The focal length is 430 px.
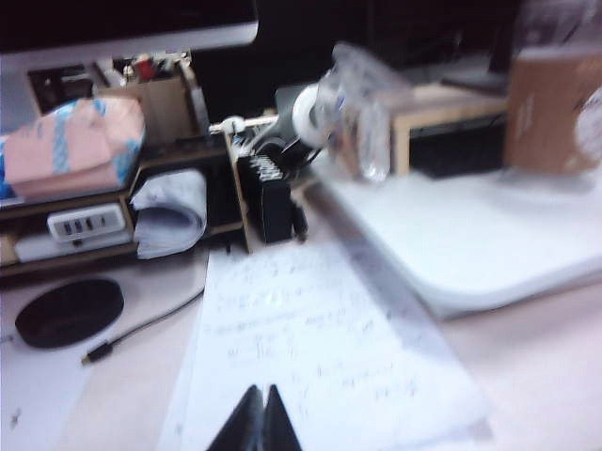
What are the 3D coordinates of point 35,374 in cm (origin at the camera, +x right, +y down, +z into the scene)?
(-23.8, 13.2, 37.6)

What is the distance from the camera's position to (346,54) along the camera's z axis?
51.0cm

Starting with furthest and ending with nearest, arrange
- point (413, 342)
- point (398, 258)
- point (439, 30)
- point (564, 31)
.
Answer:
point (439, 30) > point (564, 31) > point (398, 258) > point (413, 342)

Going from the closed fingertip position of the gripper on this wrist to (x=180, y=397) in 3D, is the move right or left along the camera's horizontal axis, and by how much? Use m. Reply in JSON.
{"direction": "left", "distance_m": 0.089}

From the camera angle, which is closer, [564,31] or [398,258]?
[398,258]

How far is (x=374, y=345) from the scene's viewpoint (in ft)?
1.188

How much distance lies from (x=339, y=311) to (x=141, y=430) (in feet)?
0.629

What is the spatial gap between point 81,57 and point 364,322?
1.350 ft

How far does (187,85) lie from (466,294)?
0.505m

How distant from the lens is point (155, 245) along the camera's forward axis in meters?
0.467

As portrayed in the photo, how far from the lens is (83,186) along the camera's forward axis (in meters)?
0.453

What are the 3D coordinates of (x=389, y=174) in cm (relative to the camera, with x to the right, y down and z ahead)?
(11.3, -6.8, 57.9)

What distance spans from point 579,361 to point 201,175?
46.9 cm

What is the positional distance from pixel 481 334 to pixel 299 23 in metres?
0.575

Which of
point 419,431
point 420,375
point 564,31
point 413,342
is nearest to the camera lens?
point 419,431

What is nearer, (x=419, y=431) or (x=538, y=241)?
(x=419, y=431)

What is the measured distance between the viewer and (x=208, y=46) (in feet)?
1.608

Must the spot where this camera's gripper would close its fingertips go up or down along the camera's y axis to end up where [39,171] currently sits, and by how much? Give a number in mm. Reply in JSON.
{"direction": "up", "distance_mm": 91}

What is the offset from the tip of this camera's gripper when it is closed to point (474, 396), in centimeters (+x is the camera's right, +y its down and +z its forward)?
(12.8, 8.5, 20.9)

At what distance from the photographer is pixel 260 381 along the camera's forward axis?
1.111 feet

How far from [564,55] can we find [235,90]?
1.916 ft

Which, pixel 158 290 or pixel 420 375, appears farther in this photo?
pixel 158 290

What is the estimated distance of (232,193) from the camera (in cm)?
58.7

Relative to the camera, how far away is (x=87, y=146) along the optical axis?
44.8cm

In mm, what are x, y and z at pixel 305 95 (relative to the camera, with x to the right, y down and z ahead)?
(-2, -184, 610)

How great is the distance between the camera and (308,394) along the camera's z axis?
1.055 ft

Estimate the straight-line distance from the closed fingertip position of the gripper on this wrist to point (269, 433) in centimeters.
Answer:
1.6
